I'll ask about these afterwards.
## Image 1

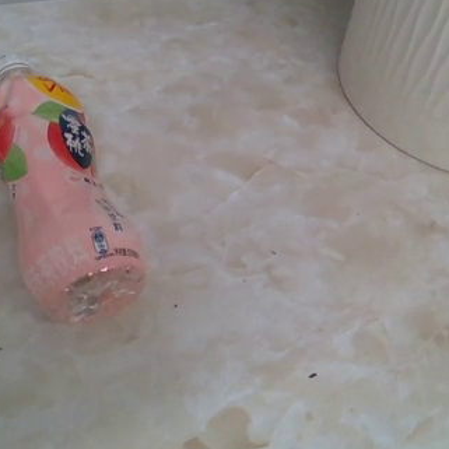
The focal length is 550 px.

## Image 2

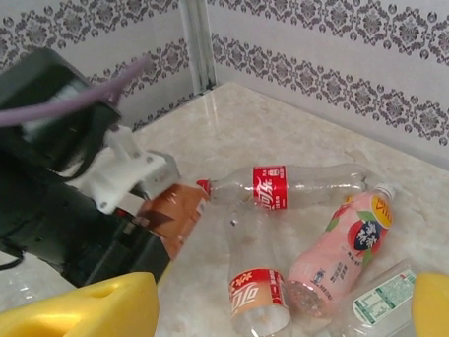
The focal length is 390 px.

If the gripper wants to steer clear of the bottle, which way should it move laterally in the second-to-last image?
Right.

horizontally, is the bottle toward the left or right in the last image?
Right.

